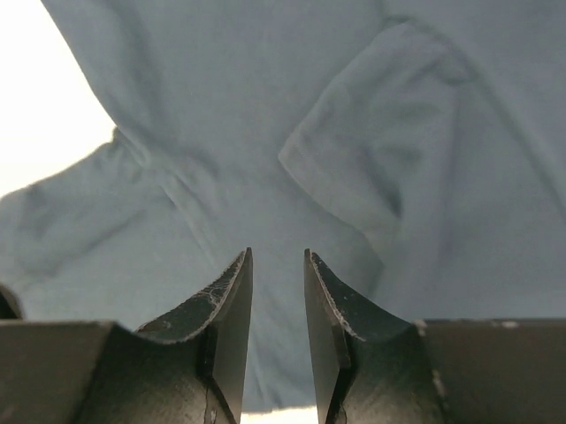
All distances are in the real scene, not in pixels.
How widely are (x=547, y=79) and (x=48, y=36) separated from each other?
0.33 meters

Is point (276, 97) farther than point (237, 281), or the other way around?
point (276, 97)

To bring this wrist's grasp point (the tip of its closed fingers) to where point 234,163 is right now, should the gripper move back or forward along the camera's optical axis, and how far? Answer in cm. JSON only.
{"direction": "forward", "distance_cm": 8.5}

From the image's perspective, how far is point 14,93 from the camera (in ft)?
0.81

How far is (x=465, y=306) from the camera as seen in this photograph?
23.0cm

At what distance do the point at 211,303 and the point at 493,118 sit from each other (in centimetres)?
21.2

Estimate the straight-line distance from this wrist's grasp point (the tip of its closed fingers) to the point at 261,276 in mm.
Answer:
98

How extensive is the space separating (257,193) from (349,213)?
0.208 ft

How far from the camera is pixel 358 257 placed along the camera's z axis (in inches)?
9.21

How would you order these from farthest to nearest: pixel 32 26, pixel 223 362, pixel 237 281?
pixel 32 26 → pixel 237 281 → pixel 223 362

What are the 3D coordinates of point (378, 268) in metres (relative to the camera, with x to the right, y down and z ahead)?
(0.066, 0.037, 0.233)

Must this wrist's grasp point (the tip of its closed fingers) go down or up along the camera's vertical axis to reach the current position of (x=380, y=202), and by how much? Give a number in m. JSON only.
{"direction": "up", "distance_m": 0.027}

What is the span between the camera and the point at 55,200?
0.25 m

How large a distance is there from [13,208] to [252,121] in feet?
0.61

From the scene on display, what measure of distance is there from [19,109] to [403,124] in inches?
10.68

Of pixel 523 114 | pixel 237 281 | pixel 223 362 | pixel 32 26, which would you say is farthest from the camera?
pixel 32 26

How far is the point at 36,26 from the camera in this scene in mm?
240

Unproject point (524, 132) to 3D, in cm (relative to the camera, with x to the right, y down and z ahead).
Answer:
(15.1, -5.0, 21.3)

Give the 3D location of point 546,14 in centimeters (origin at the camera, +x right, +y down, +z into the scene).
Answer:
(15.7, -11.8, 20.4)

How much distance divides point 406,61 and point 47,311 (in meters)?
0.31

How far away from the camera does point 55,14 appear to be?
237 millimetres

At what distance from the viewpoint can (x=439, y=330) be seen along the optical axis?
0.03m

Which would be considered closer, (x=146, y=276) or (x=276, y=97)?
(x=276, y=97)

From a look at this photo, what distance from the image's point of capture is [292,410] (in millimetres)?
253

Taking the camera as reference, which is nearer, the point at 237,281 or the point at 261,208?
the point at 237,281

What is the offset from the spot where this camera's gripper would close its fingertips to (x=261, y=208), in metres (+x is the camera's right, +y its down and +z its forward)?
(-0.012, -0.023, 0.088)

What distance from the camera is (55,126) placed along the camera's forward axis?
247 millimetres
